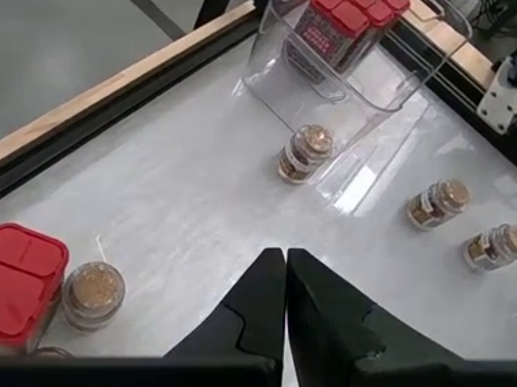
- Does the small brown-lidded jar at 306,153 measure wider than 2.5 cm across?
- Yes
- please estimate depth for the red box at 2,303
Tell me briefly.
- Somewhere near 24.8 cm.
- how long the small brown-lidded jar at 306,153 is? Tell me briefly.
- It comes to about 6.7 cm.
